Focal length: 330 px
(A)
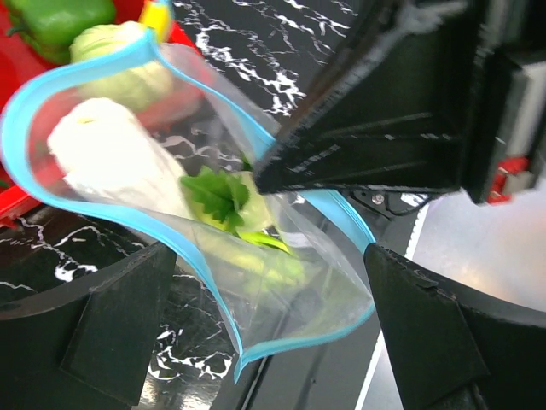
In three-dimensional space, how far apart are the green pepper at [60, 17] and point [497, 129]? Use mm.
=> 367
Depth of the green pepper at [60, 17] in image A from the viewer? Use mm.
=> 303
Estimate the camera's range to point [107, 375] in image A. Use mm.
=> 91
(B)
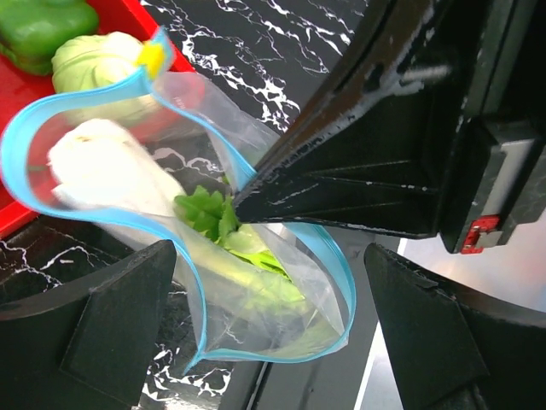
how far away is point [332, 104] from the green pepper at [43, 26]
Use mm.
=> 307
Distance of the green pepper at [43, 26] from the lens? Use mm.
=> 285
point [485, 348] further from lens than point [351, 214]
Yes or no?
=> no
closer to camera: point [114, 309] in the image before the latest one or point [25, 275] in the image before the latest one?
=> point [114, 309] in the image before the latest one
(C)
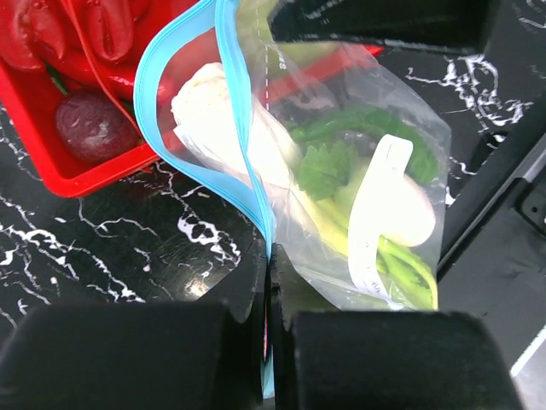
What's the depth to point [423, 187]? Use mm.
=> 333
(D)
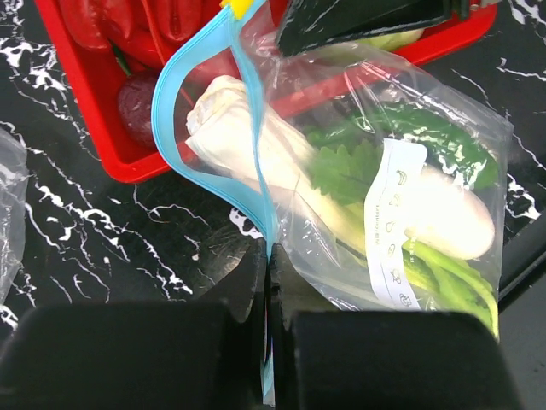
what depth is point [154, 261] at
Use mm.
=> 324
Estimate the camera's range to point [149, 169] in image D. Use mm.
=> 239
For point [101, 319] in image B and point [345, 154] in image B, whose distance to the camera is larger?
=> point [345, 154] in image B
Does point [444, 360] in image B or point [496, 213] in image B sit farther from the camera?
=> point [496, 213] in image B
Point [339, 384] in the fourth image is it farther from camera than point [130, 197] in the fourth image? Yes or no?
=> no
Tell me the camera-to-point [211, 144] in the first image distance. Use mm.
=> 391
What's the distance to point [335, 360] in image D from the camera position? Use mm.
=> 32
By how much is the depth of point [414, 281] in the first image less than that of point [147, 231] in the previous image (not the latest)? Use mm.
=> 225
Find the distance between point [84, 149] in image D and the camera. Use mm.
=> 322
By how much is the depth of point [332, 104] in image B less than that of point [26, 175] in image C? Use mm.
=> 211
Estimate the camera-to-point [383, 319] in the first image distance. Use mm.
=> 125
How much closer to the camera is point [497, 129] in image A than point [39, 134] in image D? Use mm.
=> 227
